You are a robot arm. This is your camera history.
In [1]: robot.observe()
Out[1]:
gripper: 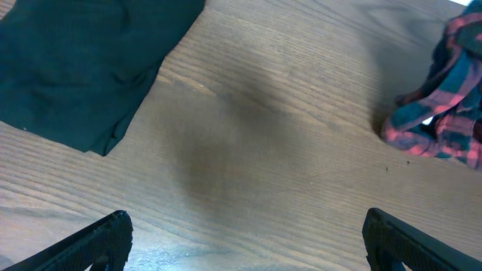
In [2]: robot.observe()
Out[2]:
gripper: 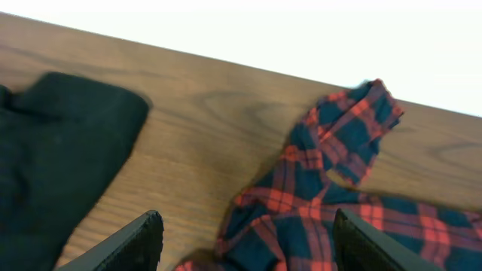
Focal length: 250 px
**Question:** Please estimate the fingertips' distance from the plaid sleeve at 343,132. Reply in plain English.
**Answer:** Straight-line range from the fingertips to the plaid sleeve at 343,132: 0.298 metres.

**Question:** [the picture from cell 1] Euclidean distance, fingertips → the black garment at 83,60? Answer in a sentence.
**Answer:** The Euclidean distance from the gripper fingertips to the black garment at 83,60 is 0.276 metres.

